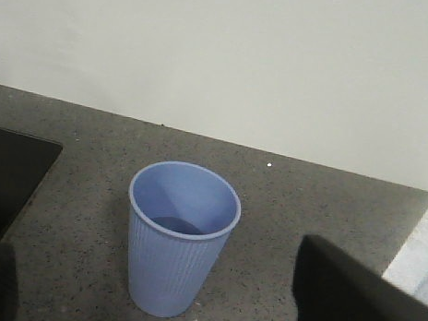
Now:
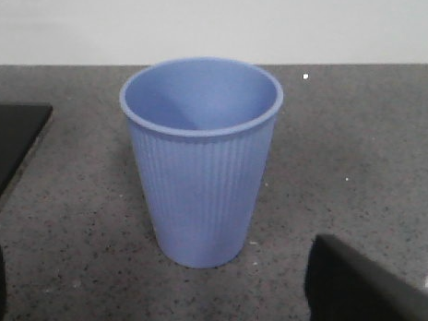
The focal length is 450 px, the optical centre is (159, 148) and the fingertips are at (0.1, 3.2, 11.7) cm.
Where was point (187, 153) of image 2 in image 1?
[168, 245]
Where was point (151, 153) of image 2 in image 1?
[143, 236]
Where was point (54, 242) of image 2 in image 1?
[51, 271]
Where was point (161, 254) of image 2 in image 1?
[129, 298]
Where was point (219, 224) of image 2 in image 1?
[178, 290]
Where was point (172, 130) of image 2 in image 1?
[161, 228]
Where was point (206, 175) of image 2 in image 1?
[176, 261]
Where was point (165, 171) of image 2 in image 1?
[149, 250]
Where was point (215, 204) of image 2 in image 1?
[178, 278]
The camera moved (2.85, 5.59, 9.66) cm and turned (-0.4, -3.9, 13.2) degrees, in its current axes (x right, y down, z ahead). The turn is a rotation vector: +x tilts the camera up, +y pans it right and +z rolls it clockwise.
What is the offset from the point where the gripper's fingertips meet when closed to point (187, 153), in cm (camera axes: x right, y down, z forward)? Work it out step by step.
Match in image 1: (168, 245)
Lens distortion: small
Corrected for the turn = (168, 245) rotated by (0.4, 3.9, -13.2) degrees = (220, 234)
Disparity in y = 234 - 153 = 81 px
Pixels from centre = 234 - 148 = 86 px
Depth = (focal length * move down - pixels from centre * move ahead) / disparity = (450 * 5.59 - 86 * 9.66) / 81 = (2515.5 - 830.76) / 81 = 1684.74 / 81 = 20.8 cm
Right of the camera = (x - centre x) * depth / focal length = (187 - 159) * 20.8 / 450 = 1.3 cm
Down from the camera = (y - centre y) * depth / focal length = (153 - 148) * 20.8 / 450 = 0.2 cm
From the fingertips = (right, down, depth) - fingertips = (1.3, 0.2, 20.8) - (0.1, 3.2, 11.7) = (1.2, -3.0, 9.1) cm
Would the fingertips close on that exact spot? no
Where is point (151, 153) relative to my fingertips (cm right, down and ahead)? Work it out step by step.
Match in image 1: (143, 236)
Lens distortion: small
Corrected for the turn = (143, 236) rotated by (0.4, 3.9, -13.2) degrees = (194, 231)
Disparity in y = 231 - 153 = 78 px
Pixels from centre = 231 - 148 = 83 px
Depth = (focal length * move down - pixels from centre * move ahead) / disparity = (450 * 5.59 - 83 * 9.66) / 78 = (2515.5 - 801.78) / 78 = 1713.72 / 78 = 22.0 cm
Right of the camera = (x - centre x) * depth / focal length = (151 - 159) * 22.0 / 450 = -0.4 cm
Down from the camera = (y - centre y) * depth / focal length = (153 - 148) * 22.0 / 450 = 0.2 cm
From the fingertips = (right, down, depth) - fingertips = (-0.4, 0.2, 22.0) - (0.1, 3.2, 11.7) = (-0.5, -3.0, 10.3) cm
Would the fingertips close on that exact spot? no
